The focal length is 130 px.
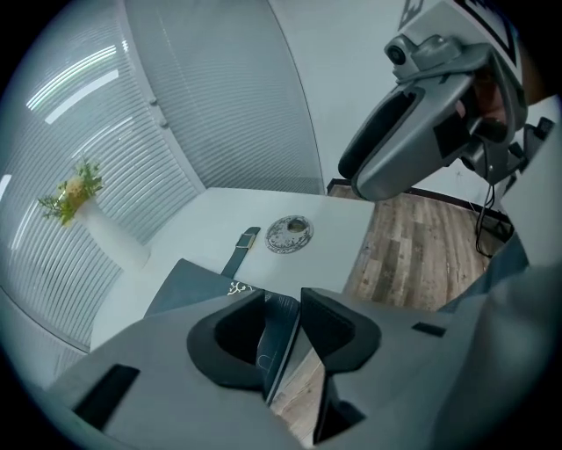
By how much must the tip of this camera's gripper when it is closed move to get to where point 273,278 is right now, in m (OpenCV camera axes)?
(-0.016, 0.002, 0.022)

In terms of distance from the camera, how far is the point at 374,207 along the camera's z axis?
0.154m

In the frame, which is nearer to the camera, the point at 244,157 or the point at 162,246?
the point at 162,246

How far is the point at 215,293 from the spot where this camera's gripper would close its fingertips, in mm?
80

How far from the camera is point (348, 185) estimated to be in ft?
4.816

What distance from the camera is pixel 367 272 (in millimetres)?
759

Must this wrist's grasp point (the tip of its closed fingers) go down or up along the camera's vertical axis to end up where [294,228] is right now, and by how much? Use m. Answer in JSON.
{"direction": "up", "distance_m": 0.049}

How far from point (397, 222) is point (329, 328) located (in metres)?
1.279

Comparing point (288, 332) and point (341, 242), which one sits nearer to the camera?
point (288, 332)

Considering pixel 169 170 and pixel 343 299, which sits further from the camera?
pixel 169 170

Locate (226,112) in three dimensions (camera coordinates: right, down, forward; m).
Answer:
(-0.257, -0.532, 0.487)

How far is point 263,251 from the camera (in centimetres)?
16.2

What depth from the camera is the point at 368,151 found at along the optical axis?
104mm

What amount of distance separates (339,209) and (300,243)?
0.239 ft

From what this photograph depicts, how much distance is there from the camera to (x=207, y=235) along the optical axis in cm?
23.6

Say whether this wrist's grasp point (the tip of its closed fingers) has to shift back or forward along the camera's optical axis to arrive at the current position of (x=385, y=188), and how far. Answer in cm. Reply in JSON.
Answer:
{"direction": "back", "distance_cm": 5.0}

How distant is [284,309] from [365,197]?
9.9cm

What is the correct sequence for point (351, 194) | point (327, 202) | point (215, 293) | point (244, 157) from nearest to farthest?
point (215, 293) < point (327, 202) < point (244, 157) < point (351, 194)

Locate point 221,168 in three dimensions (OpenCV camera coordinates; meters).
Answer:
(-0.278, -0.262, 0.558)

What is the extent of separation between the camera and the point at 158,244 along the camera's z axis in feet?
1.003

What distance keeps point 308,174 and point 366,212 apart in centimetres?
107.9

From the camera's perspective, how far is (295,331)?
0.271 ft

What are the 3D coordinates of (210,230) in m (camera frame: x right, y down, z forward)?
(-0.144, 0.012, 0.248)

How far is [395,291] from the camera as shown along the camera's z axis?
60.4 cm

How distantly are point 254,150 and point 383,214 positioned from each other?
1174mm

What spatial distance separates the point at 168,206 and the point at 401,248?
138.4cm

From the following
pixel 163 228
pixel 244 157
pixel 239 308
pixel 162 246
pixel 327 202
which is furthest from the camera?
pixel 244 157
